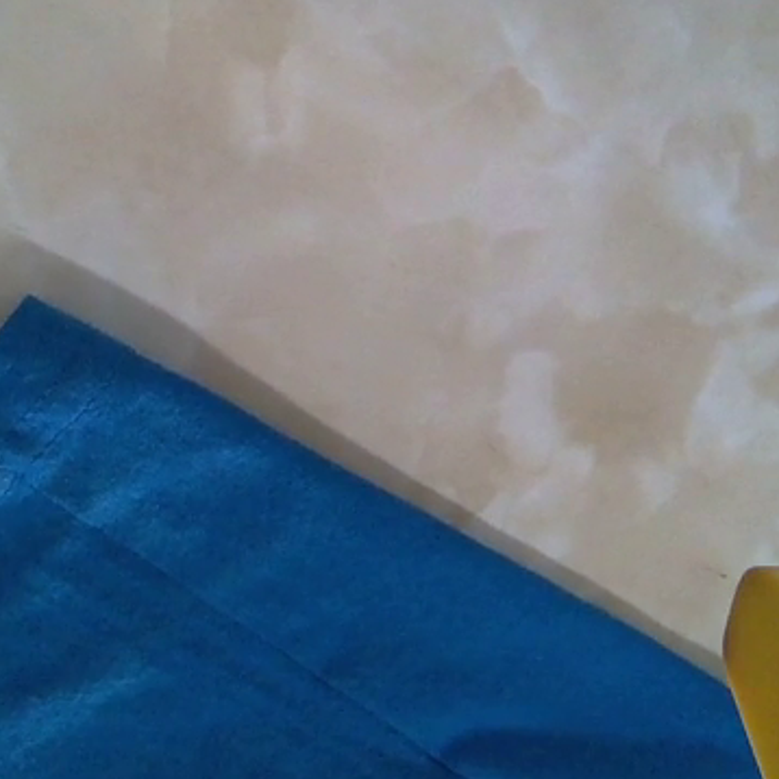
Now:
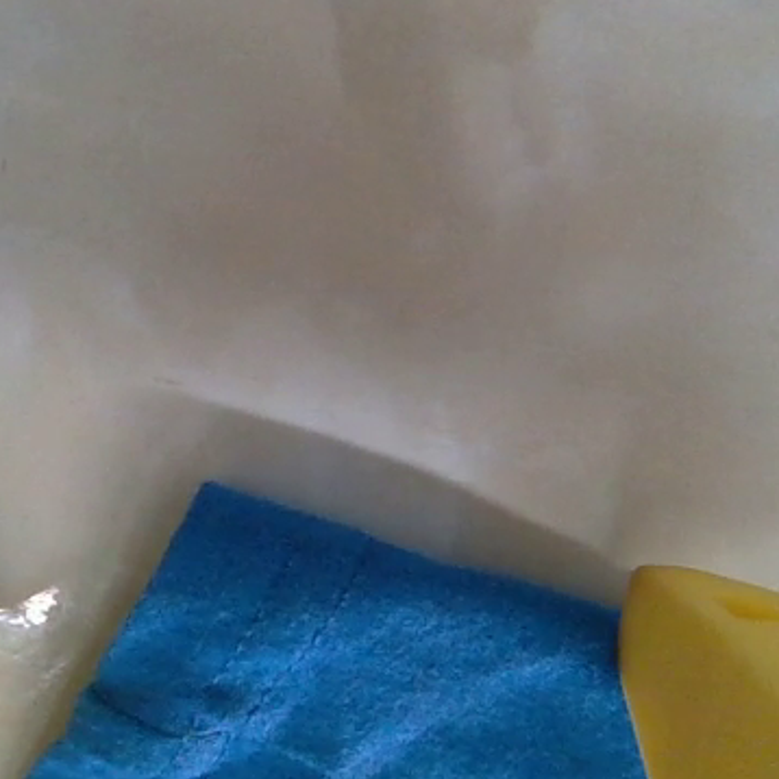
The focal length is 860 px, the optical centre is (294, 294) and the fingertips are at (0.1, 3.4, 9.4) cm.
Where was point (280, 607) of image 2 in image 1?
[71, 376]
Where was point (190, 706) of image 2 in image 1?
out of view
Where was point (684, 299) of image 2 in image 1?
[344, 237]
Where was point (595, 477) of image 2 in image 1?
[280, 341]
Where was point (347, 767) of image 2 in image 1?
[92, 511]
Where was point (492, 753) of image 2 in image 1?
[191, 515]
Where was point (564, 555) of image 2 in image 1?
[257, 389]
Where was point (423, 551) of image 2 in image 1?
[168, 365]
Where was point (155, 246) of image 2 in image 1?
[28, 134]
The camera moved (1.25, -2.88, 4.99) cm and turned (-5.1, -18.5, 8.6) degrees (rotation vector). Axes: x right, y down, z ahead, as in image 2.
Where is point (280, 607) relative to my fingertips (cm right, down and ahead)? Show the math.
Match in image 1: (71, 376)
Lens distortion: small
Without the rotation = (71, 376) rotated by (5.1, 18.5, -8.6) degrees = (362, 308)
Disparity in y = 308 - 607 = -299 px
Pixels from centre = 308 - 294 = 14 px
Depth = (focal length · move down - pixels from centre · move ahead) / disparity = (860 · (-2.88) - 14 · 4.99) / (-299) = (-2476.8 - 69.86) / (-299) = -2546.66 / (-299) = 8.5 cm
Right of the camera = (x - centre x) · depth / focal length = (280 - 294) · 8.5 / 860 = -0.1 cm
Down from the camera = (y - centre y) · depth / focal length = (607 - 294) · 8.5 / 860 = 3.1 cm
Offset = (right, down, depth) - fingertips = (-0.1, 3.1, 8.5) - (0.1, 3.4, 9.4) = (-0.2, -0.3, -0.9) cm
Is that point where the fingertips would close? yes
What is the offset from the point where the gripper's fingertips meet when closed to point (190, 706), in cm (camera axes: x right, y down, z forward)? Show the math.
Match in image 1: out of view, so can't triangulate
Depth ≈ 9.3 cm
Right of the camera = (x - centre x) · depth / focal length = (190 - 294) · 9.3 / 860 = -1.1 cm
Down from the camera = (y - centre y) · depth / focal length = (706 - 294) · 9.3 / 860 = 4.5 cm
Offset = (right, down, depth) - fingertips = (-1.1, 4.5, 9.3) - (0.1, 3.4, 9.4) = (-1.2, 1.1, -0.1) cm
Is that point where the fingertips would close? yes
